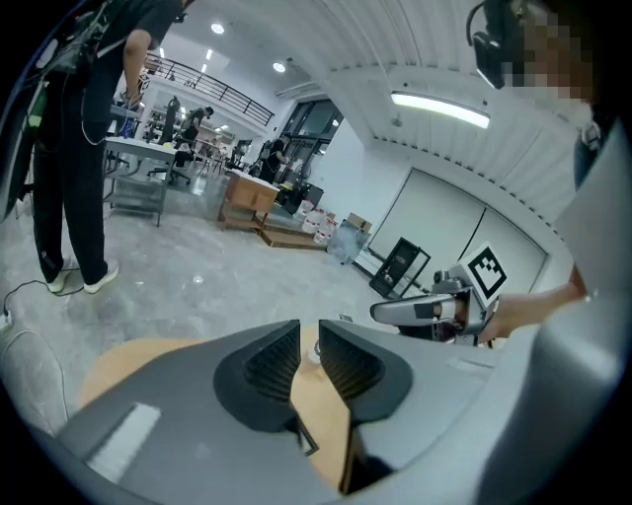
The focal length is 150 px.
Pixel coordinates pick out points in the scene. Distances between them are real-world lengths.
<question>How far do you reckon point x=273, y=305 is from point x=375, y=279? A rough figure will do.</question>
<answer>Approximately 216 cm.</answer>
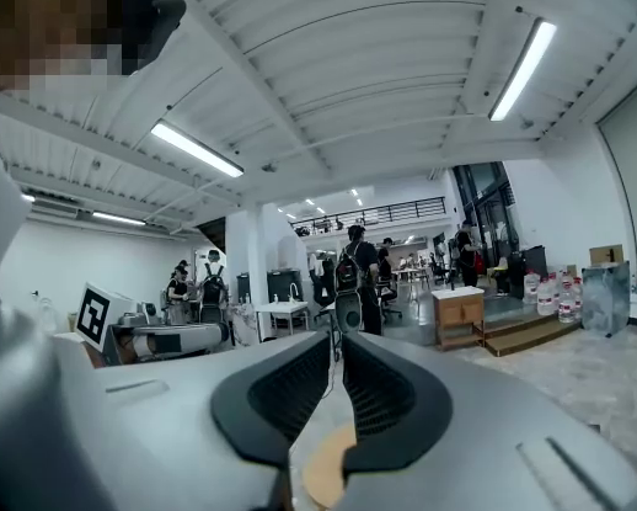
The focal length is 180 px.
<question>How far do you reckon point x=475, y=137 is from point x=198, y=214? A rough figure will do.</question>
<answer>Approximately 572 cm.</answer>
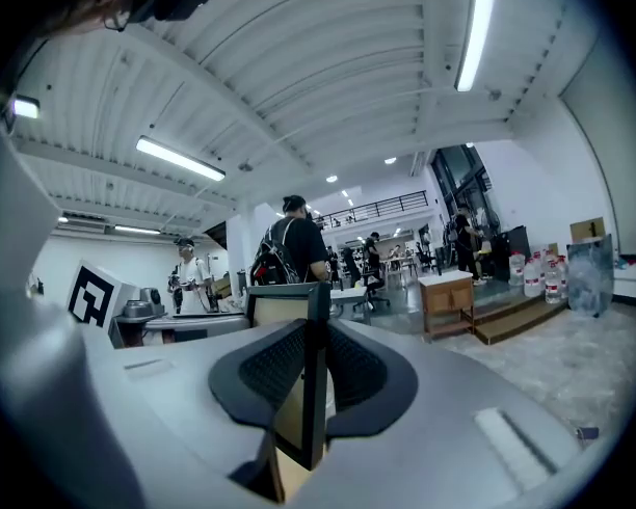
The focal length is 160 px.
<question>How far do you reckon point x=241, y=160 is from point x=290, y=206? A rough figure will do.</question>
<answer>Approximately 168 cm.</answer>
